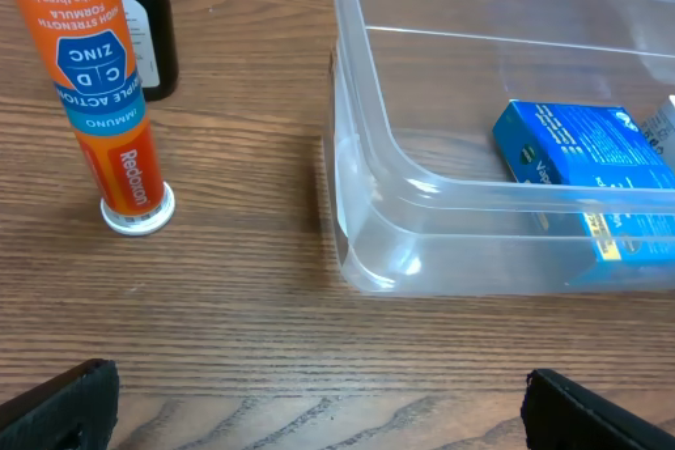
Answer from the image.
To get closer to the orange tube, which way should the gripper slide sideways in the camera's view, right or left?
left

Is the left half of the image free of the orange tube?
no

